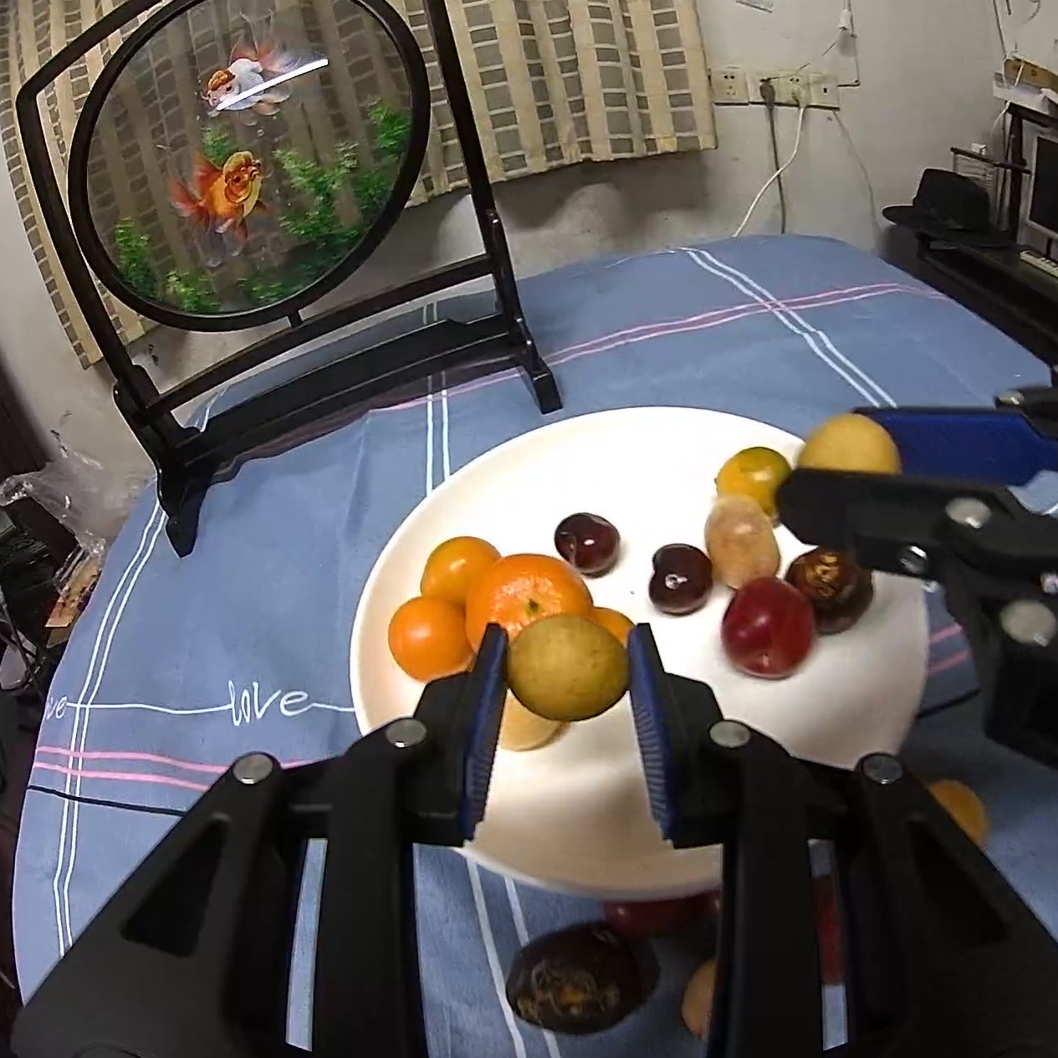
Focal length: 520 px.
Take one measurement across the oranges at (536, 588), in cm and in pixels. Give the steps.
Real size ≈ 4.1 cm
Edge pixels: (465, 613), (578, 575)
Apparent size = √((578 - 465)² + (613 - 575)²) = 119 px
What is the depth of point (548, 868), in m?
0.136
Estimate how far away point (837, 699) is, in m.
0.177
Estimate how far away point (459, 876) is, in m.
0.160
